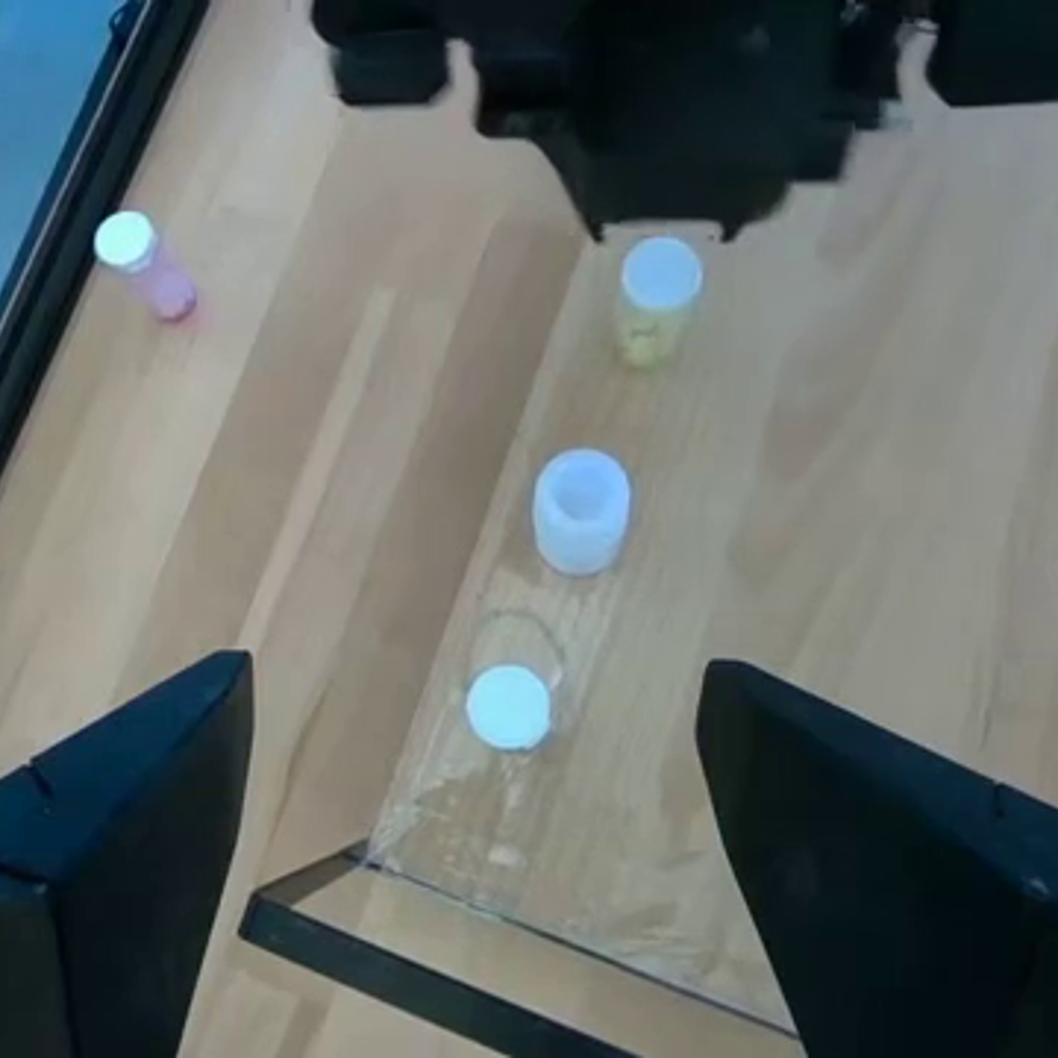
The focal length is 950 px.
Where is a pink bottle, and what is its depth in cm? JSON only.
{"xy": [127, 245], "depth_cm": 42.2}
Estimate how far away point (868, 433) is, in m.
0.370
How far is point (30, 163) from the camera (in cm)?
152.8
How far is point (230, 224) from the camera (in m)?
0.485
